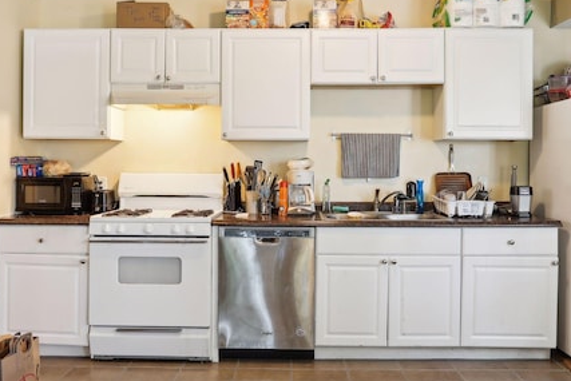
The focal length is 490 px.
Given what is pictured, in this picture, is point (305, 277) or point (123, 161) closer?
point (305, 277)

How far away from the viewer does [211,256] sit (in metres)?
3.00

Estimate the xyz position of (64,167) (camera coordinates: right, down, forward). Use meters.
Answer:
(-1.56, -0.17, 3.48)

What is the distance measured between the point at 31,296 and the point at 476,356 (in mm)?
2788

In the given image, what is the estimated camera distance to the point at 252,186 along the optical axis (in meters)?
3.40

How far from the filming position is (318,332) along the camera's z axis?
3.04 meters

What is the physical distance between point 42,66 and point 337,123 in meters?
2.09

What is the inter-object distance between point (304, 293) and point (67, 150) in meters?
2.05

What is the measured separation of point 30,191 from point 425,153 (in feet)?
9.06

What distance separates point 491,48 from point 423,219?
124 cm

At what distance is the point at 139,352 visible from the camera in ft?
9.97

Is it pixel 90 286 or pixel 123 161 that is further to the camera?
pixel 123 161

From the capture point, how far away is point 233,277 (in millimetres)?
3008

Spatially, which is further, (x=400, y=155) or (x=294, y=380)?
(x=400, y=155)

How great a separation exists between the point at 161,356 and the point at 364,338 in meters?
1.24

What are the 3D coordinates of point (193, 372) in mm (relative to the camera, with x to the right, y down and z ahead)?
(-539, 1058, 2932)

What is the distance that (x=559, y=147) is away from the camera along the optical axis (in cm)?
306

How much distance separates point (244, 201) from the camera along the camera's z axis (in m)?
3.48

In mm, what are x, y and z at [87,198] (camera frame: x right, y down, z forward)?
(-1330, 50, 3311)

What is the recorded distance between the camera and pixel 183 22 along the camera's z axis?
3334 millimetres

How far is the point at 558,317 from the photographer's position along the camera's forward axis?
124 inches
